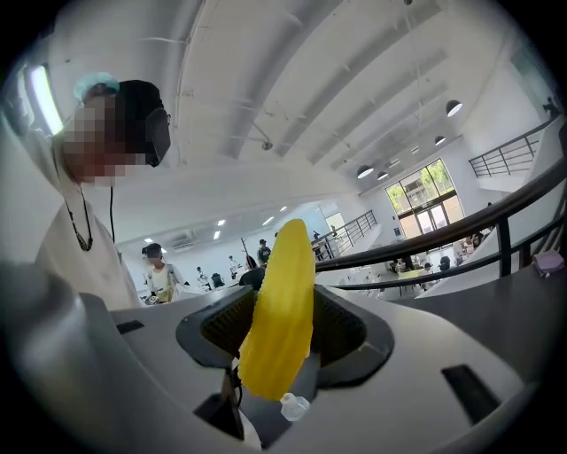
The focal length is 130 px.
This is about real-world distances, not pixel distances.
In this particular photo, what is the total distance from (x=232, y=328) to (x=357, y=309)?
0.07 metres

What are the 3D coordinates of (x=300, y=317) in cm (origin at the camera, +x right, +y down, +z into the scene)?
(1.1, 6.2, 8.0)

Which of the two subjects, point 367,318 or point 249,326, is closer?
point 367,318

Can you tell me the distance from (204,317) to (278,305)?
0.05 metres

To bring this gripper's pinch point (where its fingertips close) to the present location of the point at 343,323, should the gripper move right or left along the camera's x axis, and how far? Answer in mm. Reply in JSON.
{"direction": "right", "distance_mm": 38}

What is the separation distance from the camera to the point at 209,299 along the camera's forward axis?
64 millimetres

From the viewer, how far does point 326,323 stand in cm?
7.3

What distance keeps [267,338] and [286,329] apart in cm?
1.5

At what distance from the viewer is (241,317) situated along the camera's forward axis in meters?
0.08

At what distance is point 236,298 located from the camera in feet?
0.24

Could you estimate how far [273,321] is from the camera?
0.08 metres

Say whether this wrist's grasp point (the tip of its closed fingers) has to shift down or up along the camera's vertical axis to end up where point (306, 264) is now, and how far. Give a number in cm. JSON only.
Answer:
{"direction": "up", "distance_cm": 2.3}

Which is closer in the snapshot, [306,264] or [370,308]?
[370,308]

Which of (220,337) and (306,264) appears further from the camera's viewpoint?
(306,264)

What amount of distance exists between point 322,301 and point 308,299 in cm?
1.3

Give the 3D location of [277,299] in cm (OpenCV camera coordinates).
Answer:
(-0.5, 5.0, 8.5)

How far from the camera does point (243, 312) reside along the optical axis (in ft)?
0.26

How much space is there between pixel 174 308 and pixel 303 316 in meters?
0.08

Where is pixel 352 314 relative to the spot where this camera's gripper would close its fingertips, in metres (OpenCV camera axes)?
(0.040, -0.010, -0.052)

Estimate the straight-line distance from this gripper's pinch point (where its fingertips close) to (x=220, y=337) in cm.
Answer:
5.8

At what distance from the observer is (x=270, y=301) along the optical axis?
85 millimetres

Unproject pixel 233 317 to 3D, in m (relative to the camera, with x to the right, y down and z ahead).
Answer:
(-0.031, 0.055, 0.068)

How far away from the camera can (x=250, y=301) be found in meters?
0.09

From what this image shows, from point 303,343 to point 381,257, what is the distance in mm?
715

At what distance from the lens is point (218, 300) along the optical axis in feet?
0.21
